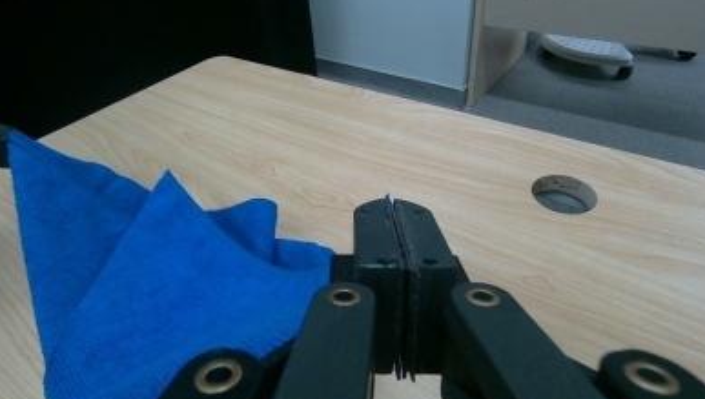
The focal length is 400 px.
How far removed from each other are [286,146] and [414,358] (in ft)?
1.166

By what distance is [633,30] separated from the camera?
3.784ft

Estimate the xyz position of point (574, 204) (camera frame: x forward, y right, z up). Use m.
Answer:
(0.322, 0.182, -0.005)

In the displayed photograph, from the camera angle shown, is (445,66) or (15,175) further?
(445,66)

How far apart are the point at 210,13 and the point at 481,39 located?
97.0cm

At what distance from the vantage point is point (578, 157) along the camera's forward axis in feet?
1.166

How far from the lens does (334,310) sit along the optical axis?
0.217 feet

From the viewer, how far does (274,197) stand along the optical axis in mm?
354

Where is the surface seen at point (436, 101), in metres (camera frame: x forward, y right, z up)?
(1.643, 0.347, 0.407)

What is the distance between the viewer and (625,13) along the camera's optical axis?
44.98 inches

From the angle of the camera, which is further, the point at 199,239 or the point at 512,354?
the point at 199,239

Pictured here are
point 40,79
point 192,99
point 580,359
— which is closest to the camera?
point 580,359

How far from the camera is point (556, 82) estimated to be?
5.419 ft

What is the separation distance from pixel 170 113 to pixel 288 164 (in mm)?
214

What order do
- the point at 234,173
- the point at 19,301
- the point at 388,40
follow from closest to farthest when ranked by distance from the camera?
the point at 19,301 → the point at 234,173 → the point at 388,40

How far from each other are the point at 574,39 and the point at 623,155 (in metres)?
1.639

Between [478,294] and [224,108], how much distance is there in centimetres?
48.2

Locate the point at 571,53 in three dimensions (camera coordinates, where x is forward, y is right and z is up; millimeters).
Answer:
(1655, 916, 610)

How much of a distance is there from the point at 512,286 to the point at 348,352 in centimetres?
23.3

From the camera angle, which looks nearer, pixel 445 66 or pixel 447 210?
pixel 447 210

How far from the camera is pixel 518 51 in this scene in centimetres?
180.6

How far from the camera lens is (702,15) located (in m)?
1.044

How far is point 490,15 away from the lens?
137.9 cm
